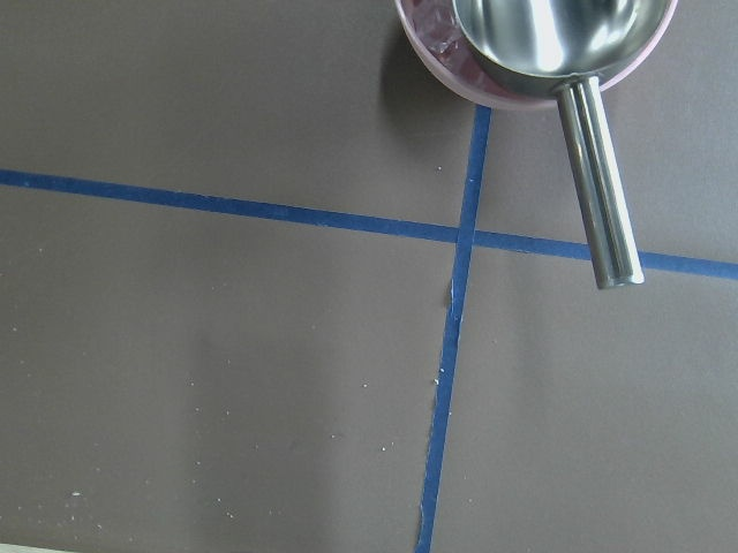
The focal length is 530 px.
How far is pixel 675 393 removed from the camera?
0.343 m

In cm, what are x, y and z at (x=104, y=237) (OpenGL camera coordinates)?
(-17.4, 2.4, -34.8)

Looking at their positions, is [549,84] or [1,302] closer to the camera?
[549,84]

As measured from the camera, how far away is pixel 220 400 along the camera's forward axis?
0.349 metres

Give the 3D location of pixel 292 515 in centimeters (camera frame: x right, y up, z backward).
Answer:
(-5.1, -15.8, -35.0)

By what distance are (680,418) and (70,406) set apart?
0.398 meters

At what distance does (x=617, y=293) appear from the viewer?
13.48 inches

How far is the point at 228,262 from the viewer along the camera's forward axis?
347 mm

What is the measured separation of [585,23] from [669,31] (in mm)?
134

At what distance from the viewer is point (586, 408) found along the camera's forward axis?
34.4 cm

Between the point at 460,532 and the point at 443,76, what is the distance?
28.2cm

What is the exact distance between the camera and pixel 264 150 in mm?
345

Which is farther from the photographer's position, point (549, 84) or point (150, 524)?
point (150, 524)

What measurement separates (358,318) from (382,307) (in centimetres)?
1.7

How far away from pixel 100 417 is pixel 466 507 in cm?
24.7

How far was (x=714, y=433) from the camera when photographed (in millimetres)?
343

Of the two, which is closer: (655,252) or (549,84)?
(549,84)

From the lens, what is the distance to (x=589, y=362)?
13.53 inches

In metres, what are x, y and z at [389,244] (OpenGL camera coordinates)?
(0.012, 0.019, -0.345)

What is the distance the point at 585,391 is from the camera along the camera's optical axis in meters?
0.344

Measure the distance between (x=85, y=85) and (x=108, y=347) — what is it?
0.172m
